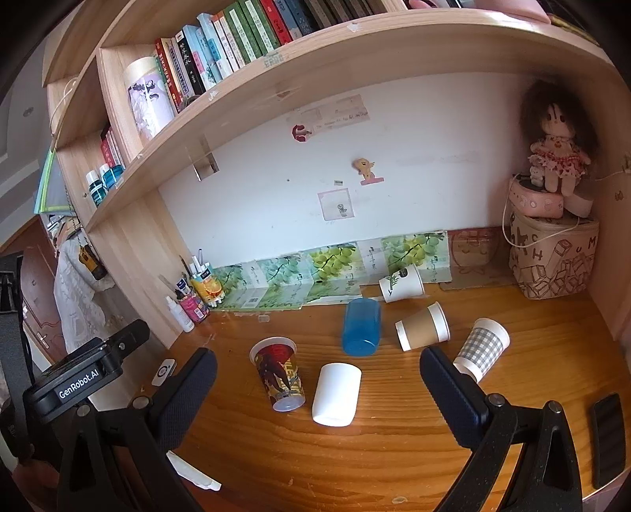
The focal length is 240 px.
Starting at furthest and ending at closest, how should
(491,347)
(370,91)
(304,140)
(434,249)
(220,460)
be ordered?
(434,249) → (304,140) → (370,91) → (220,460) → (491,347)

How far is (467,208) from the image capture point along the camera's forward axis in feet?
1.429

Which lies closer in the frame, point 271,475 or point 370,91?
point 271,475

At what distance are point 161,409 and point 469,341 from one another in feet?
1.217

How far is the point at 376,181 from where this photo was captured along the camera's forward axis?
0.471m

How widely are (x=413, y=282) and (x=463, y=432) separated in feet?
1.393

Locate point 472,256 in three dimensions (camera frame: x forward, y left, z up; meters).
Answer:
(0.492, -0.362, 0.049)

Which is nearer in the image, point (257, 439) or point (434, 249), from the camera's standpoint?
point (257, 439)

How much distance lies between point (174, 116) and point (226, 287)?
0.636 meters

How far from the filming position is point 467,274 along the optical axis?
0.487 m

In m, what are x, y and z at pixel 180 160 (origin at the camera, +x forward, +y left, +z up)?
(0.405, 0.290, 0.245)

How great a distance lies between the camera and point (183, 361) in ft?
1.872

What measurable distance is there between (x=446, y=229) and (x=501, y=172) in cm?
18.6

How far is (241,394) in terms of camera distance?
1.412 ft

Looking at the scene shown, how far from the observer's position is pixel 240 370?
0.487m

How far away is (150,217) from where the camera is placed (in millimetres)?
620

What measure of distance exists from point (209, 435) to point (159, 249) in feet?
1.879

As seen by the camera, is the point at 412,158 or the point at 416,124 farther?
the point at 412,158

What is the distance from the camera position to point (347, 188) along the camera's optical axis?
50.0 centimetres

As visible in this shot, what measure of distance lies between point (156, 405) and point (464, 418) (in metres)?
0.108

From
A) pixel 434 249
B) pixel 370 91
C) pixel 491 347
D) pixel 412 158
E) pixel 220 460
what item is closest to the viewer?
pixel 491 347

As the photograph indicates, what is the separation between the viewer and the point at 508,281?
41.5cm

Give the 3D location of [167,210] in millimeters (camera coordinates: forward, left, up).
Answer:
(679, 511, 227)
